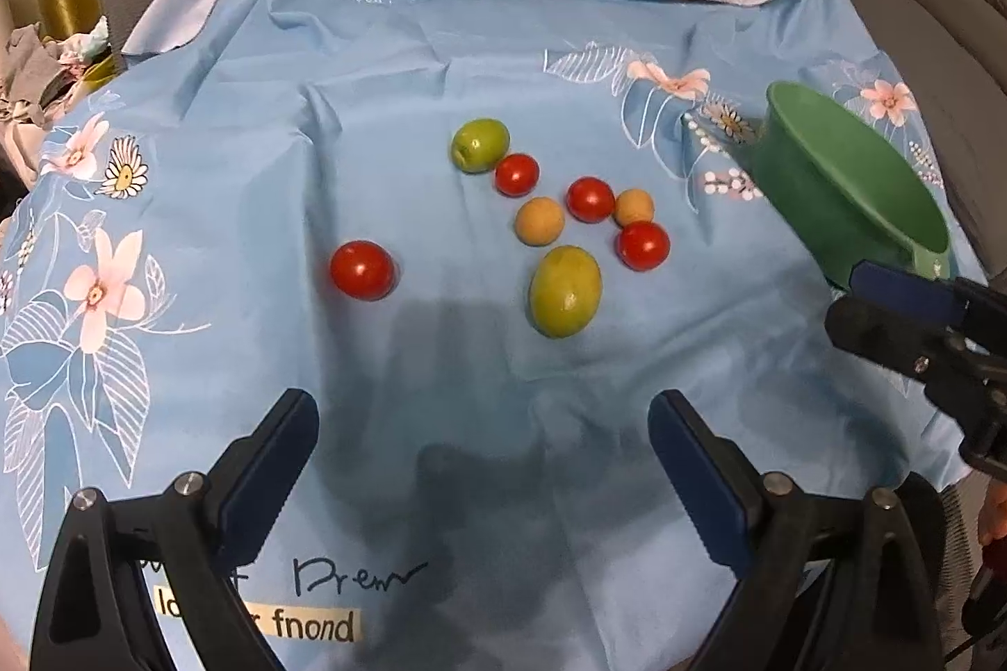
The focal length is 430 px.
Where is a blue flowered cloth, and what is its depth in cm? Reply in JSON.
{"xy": [417, 52], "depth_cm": 30.7}
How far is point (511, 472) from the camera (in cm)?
15.5
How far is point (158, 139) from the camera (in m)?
0.237
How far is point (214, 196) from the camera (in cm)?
23.1
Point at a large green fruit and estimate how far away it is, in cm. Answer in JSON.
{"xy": [566, 291], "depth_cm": 18.8}
